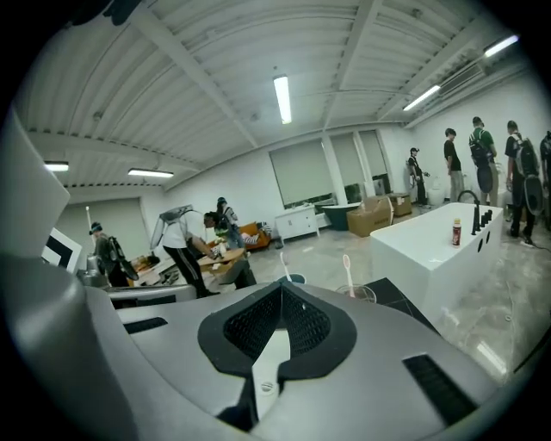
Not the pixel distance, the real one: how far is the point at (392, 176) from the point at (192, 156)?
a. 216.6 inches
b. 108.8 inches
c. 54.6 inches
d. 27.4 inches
a. 216.6 inches
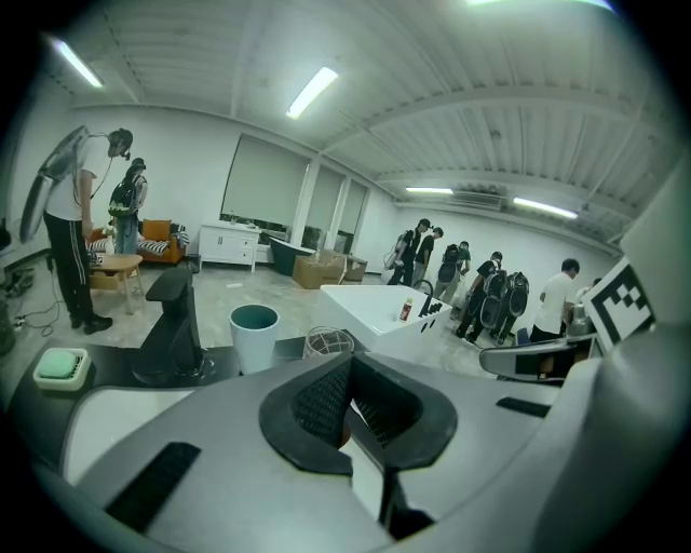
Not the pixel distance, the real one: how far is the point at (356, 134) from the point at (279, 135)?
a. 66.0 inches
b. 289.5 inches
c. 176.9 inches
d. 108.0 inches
a. 66.0 inches
